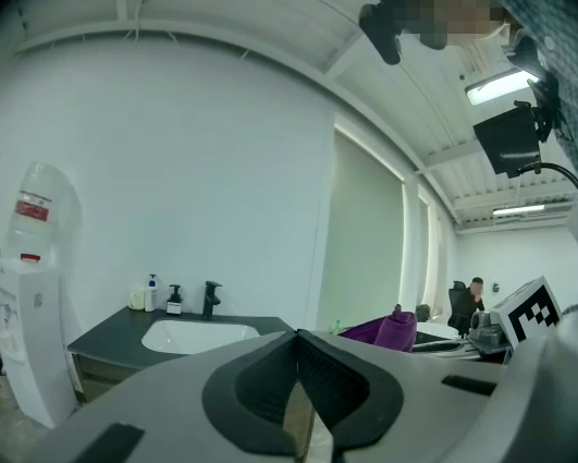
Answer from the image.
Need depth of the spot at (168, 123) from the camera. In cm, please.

Its depth is about 77.2 cm.

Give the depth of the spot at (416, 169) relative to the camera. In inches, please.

Estimated at 84.8 in.

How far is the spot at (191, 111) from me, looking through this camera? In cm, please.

The depth is 83.9 cm.

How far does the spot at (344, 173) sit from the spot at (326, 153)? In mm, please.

Close to 320 mm.

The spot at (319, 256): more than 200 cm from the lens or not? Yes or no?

no

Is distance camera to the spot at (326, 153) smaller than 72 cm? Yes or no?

no

